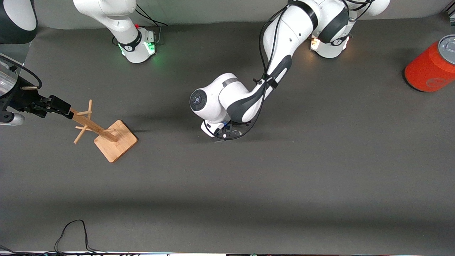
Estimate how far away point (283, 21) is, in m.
0.659
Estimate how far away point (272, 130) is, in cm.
110.1
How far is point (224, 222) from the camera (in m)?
0.970
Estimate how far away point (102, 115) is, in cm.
116.6
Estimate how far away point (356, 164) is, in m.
1.026
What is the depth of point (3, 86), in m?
0.508
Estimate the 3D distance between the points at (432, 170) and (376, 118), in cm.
30.6
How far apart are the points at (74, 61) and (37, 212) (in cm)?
79.2
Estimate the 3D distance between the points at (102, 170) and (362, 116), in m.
1.238
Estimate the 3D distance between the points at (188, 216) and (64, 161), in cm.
65.1
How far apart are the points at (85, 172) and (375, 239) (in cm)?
127.0
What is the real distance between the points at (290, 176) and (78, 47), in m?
1.346
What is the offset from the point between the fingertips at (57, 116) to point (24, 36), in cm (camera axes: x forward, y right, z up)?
-22.1, 9.5, 15.2
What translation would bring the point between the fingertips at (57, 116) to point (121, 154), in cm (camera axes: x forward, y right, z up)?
38.3, 1.9, -15.7
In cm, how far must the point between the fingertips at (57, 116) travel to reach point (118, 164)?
42.4
